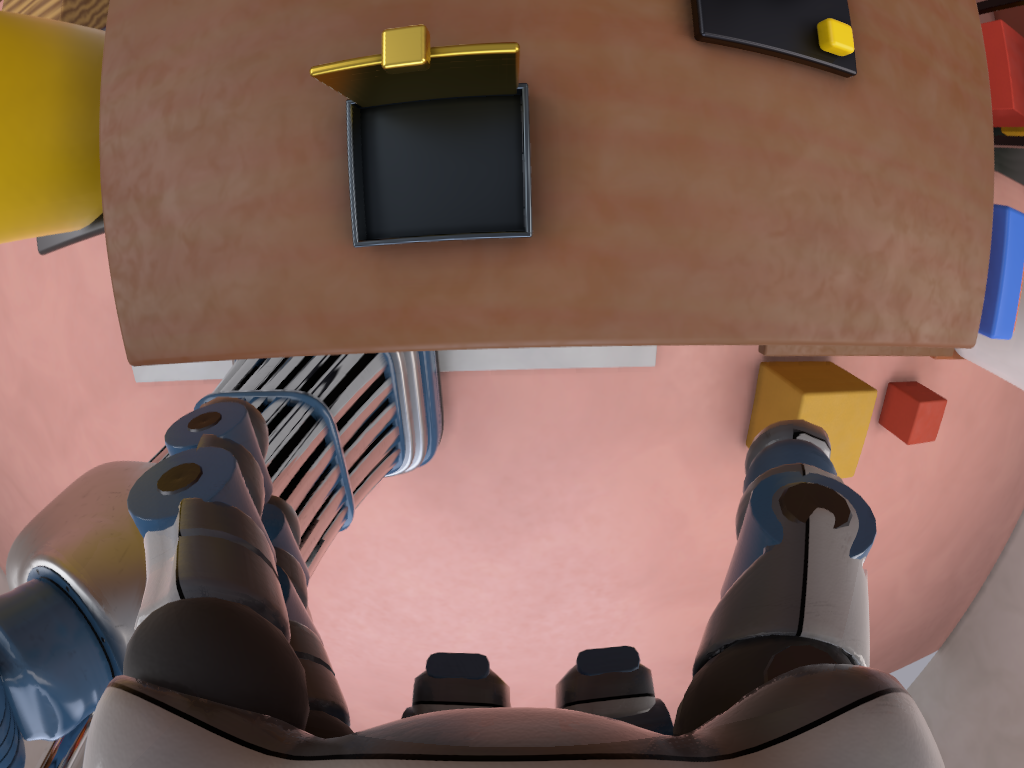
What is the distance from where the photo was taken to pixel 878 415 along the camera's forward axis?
50.67 inches

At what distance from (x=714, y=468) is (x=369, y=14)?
1.427 m

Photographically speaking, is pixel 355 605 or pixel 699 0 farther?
pixel 355 605

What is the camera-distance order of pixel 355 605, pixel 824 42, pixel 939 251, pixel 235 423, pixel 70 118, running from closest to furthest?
pixel 235 423, pixel 824 42, pixel 939 251, pixel 70 118, pixel 355 605

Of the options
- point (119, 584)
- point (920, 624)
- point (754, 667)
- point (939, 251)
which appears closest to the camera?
point (754, 667)

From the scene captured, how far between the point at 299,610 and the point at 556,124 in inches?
13.40

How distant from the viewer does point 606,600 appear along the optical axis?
1.560 meters

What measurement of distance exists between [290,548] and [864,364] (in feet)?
5.430

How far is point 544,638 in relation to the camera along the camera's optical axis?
1642mm

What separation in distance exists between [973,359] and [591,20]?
4.822 ft

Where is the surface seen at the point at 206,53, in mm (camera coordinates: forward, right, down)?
(271, -270, -292)

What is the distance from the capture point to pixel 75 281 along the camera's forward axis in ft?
3.619

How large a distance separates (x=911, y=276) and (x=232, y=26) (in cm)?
68.7

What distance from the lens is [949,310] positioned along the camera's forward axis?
13.85 inches

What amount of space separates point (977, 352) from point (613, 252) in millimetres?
1350

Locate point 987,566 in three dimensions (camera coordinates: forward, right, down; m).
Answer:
(1.716, 3.153, 1.210)

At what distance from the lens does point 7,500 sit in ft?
5.018

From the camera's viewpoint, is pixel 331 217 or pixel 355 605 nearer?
pixel 331 217

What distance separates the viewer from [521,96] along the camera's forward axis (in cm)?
28.2

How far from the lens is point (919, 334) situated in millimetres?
363

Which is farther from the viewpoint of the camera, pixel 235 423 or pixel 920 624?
pixel 920 624

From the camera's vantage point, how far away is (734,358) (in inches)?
47.85

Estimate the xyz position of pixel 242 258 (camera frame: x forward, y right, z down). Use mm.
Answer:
(343, -233, -108)
